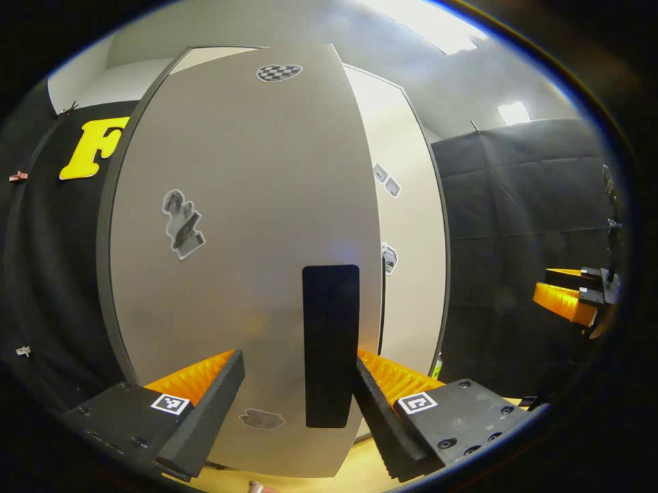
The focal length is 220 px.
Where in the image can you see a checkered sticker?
(278, 72)

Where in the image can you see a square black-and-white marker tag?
[171,404]

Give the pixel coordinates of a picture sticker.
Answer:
[182, 224]

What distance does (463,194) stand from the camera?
42.77 inches

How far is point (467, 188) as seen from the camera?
1051 millimetres

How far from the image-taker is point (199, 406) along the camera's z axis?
0.06m

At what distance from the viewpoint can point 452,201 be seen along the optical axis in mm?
1183

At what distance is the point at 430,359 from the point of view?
0.36 m

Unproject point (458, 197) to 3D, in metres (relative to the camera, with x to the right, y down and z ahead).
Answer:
(0.790, -0.330, 1.129)

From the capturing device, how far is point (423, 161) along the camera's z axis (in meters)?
0.38

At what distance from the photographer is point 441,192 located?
380 mm

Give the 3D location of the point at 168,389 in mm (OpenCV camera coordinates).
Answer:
(-73, 80, 62)

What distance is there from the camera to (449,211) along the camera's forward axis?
1.21m
